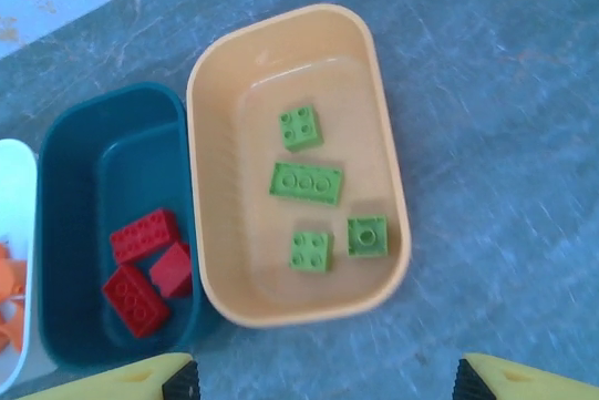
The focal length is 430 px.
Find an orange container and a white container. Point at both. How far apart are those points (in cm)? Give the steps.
Orange container: pixel (215, 103), depth ≈ 39.5 cm
White container: pixel (9, 170), depth ≈ 47.8 cm
Gap in the image plane ≈ 25.7 cm
Depth gap = 47.8 - 39.5 = 8.3 cm
Distance = √(gap in the image plane² + depth gap²) = √(25.7² + 8.3²) = 27.0 cm
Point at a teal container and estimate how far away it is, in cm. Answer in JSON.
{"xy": [71, 159], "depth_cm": 43.3}
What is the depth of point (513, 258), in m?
0.330
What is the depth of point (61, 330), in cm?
38.4
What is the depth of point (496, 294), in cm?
33.0
